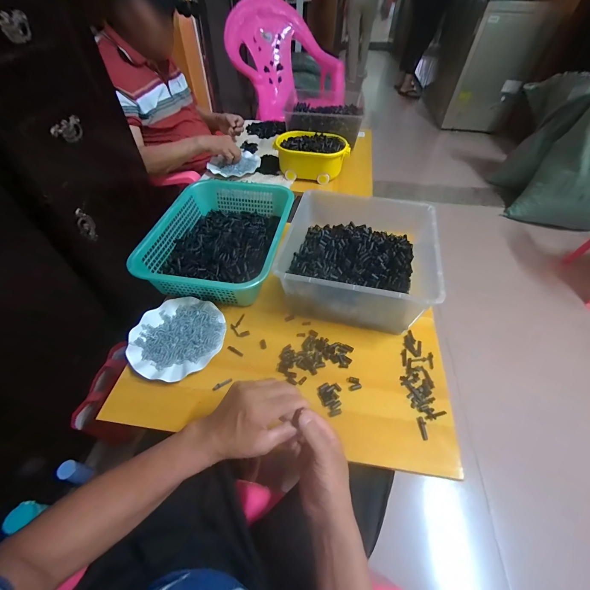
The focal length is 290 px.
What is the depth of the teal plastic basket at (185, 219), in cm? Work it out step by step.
Edge pixels: (128, 257), (274, 256)
True size ≈ 36.7 cm
Apparent size = √((274 - 128)² + (257 - 256)²) = 146 px
Depth = focal length · true size / apparent size = 290 · 36.7 / 146 = 72.9 cm
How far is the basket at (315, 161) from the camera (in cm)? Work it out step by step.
Edge pixels: (274, 148), (350, 148)
True size ≈ 26.9 cm
Apparent size = 350 - 274 = 76 px
Depth = focal length · true size / apparent size = 290 · 26.9 / 76 = 102.6 cm
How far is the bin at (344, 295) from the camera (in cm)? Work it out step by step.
Edge pixels: (272, 264), (441, 264)
True size ≈ 37.8 cm
Apparent size = 441 - 272 = 169 px
Depth = focal length · true size / apparent size = 290 · 37.8 / 169 = 64.9 cm
